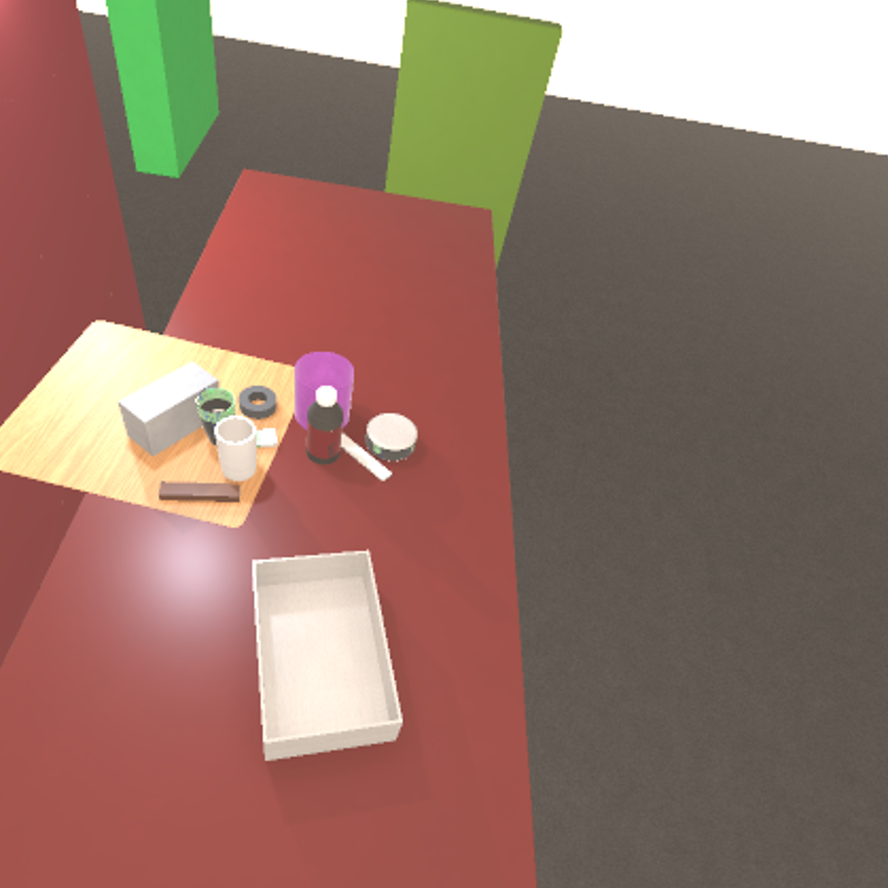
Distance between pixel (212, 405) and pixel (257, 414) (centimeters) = 8.1 centimetres
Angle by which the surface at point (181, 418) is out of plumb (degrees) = 0 deg
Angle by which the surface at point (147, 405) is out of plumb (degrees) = 89 deg
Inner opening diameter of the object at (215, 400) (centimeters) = 5.4 centimetres
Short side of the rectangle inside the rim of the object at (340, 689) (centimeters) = 14.8 centimetres
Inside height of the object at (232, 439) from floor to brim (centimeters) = 8.4 centimetres
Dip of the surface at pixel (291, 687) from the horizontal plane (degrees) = 0 deg
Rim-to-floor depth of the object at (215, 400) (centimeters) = 7.8 centimetres
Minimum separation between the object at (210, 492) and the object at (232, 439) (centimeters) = 1.6 centimetres
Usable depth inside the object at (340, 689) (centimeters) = 6.0 centimetres
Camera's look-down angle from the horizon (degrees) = 45 deg
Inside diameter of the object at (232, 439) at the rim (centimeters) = 5.1 centimetres
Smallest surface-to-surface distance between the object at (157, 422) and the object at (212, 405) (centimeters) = 1.2 centimetres
